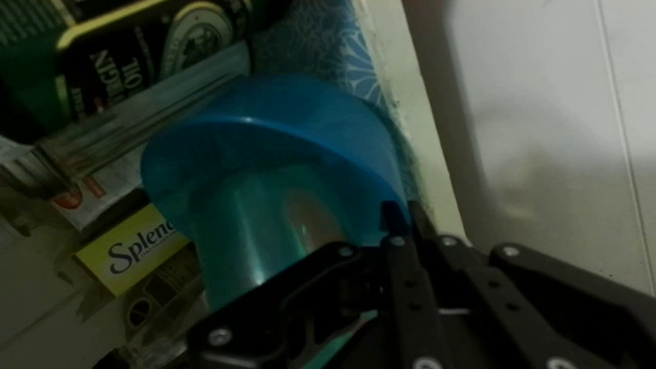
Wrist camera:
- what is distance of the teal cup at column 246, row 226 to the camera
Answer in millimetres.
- I'd estimate 156 millimetres.
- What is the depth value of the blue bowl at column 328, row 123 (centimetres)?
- Estimated at 13.8 centimetres.
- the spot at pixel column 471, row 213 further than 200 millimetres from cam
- yes
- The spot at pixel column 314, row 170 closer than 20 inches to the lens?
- yes
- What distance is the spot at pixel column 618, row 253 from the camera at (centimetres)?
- Estimated at 25.2 centimetres.
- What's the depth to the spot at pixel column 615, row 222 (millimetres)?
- Maybe 240 millimetres.
